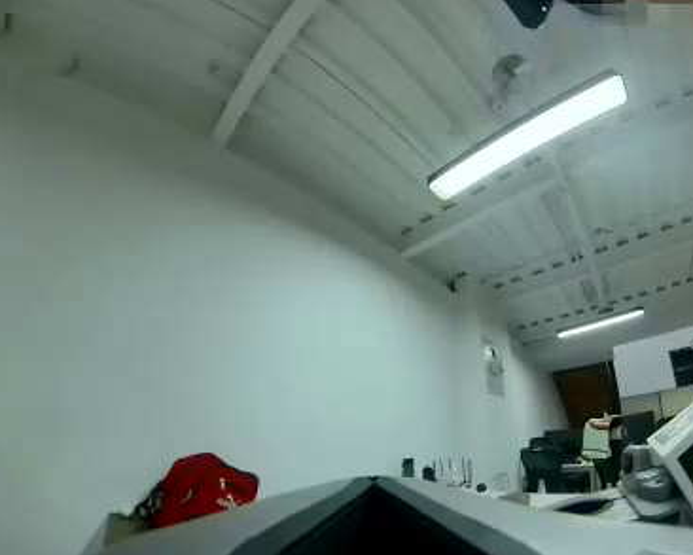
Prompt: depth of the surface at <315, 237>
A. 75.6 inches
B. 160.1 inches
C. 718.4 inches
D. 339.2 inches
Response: A. 75.6 inches

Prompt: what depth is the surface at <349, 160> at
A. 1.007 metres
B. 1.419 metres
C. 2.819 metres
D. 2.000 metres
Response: D. 2.000 metres

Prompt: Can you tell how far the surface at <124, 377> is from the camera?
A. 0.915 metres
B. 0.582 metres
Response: A. 0.915 metres

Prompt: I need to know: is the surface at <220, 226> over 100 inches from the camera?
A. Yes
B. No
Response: B. No

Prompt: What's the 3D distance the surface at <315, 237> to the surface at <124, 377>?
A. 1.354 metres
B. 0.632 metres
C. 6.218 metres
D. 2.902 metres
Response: A. 1.354 metres

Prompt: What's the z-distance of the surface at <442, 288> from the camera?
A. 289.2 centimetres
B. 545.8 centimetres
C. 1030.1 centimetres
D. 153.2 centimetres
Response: A. 289.2 centimetres

